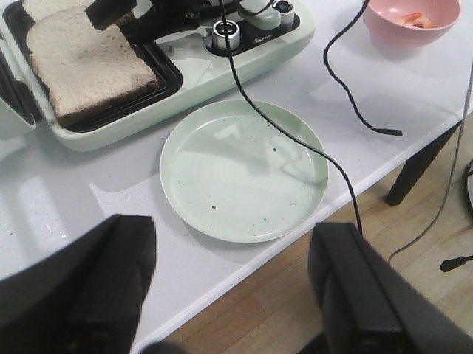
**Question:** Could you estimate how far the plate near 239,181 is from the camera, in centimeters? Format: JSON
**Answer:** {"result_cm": 40}

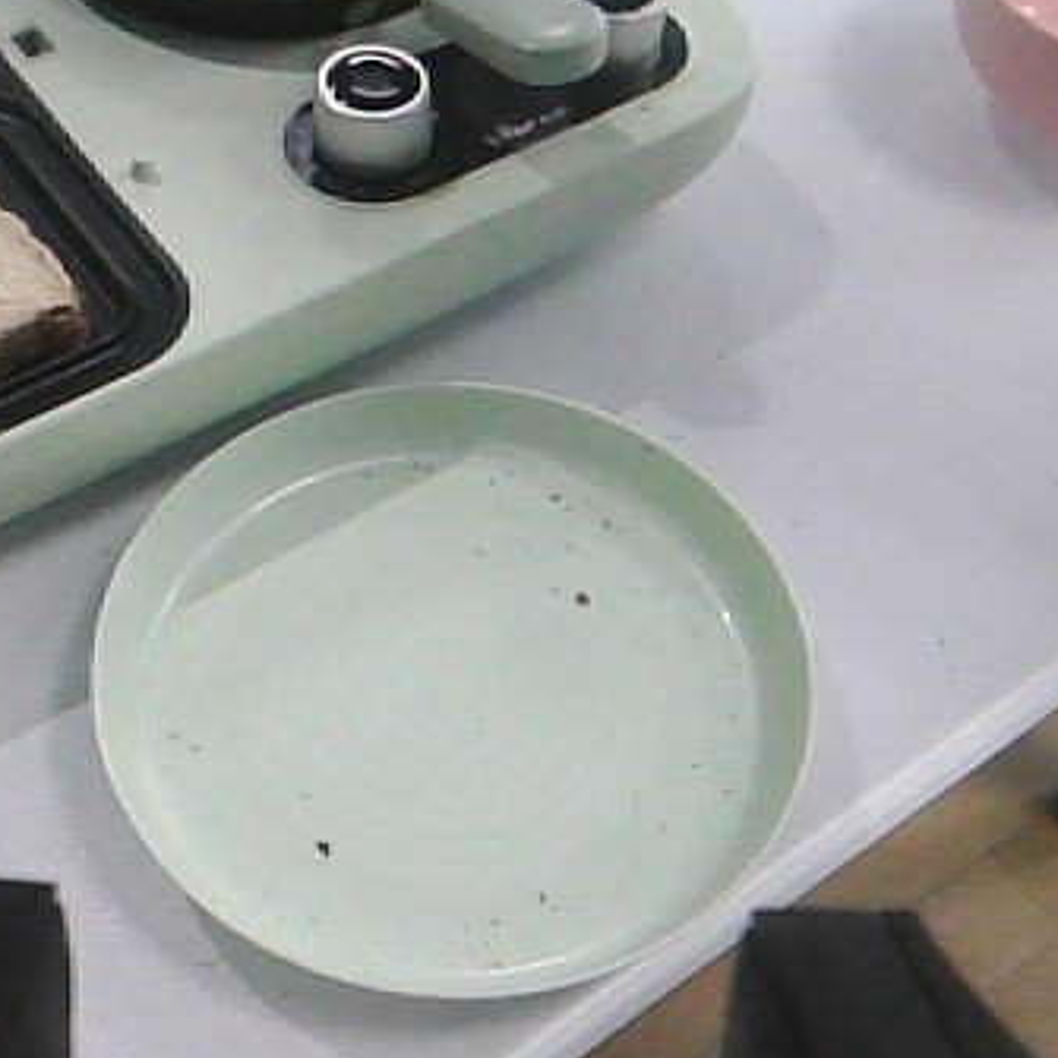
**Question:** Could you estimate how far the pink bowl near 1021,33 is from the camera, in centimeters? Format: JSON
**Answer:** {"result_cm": 49}

